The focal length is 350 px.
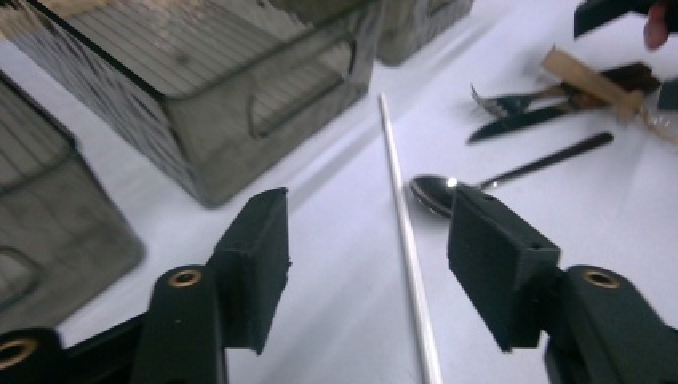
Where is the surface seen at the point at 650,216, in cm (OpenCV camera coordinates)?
(19.7, 1.6, 21.8)

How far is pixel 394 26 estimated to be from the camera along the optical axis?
26.1cm

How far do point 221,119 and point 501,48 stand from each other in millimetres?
282

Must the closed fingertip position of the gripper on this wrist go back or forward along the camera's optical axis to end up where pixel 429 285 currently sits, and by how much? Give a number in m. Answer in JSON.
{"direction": "forward", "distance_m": 0.064}

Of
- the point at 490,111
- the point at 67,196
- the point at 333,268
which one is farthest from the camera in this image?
the point at 490,111

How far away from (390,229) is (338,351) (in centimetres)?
7.1

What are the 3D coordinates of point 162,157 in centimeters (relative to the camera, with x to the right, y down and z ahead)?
(-9.5, -1.8, 18.5)

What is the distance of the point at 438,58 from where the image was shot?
0.996 feet

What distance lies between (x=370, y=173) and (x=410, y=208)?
0.110ft

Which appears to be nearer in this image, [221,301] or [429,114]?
[221,301]

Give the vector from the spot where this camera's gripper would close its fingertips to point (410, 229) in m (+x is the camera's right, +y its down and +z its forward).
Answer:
(0.030, 0.014, 0.082)

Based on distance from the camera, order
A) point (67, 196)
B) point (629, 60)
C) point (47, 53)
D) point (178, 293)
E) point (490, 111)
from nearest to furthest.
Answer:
point (178, 293) → point (67, 196) → point (47, 53) → point (490, 111) → point (629, 60)

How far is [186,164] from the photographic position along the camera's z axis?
165 millimetres

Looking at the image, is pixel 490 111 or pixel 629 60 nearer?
pixel 490 111

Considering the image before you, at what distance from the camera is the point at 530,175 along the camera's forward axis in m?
0.230

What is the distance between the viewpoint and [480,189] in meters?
0.218

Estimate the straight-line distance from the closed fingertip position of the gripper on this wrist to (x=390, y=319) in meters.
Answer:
0.076

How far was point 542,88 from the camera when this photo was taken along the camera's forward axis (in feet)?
0.947

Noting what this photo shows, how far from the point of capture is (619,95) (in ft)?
0.869

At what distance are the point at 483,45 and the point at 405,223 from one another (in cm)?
22.1

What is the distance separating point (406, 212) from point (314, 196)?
0.180ft

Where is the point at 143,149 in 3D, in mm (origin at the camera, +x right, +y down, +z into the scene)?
(-114, -25, 201)

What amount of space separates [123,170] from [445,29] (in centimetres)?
29.5

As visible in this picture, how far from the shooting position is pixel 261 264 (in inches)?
2.88

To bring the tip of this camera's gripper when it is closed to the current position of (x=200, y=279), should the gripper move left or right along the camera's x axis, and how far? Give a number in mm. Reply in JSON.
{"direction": "left", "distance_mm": 36}

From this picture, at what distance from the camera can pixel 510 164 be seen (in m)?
0.234

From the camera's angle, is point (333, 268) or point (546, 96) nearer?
point (333, 268)
